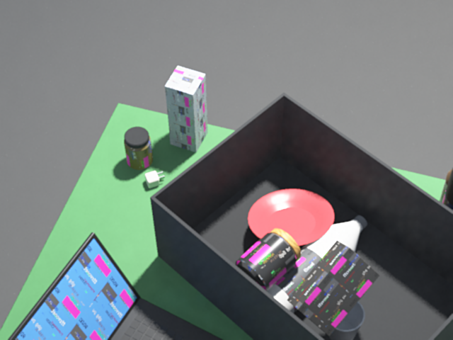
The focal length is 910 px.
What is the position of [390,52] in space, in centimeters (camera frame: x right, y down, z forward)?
(58.5, -42.1, 323.3)

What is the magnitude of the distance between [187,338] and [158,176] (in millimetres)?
437

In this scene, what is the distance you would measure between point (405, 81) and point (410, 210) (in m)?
1.324

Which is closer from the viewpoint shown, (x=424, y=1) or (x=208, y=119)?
(x=208, y=119)

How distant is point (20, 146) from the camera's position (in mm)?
2986

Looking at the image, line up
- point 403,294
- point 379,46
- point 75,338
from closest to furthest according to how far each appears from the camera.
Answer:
point 75,338 → point 403,294 → point 379,46

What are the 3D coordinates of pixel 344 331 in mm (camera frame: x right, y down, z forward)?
(234, 321, 1797)

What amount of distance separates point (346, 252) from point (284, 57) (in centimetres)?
158.7

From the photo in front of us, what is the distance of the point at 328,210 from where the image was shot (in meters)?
1.992

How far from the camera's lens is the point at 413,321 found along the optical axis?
74.61 inches

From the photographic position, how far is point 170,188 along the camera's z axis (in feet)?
6.092

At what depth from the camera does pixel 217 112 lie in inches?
120.77

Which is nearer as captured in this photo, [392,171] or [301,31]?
[392,171]

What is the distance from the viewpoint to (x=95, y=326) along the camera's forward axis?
1.832 meters

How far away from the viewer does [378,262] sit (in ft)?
6.511

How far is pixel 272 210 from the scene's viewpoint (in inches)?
79.84

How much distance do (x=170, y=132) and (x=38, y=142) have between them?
3.162 feet
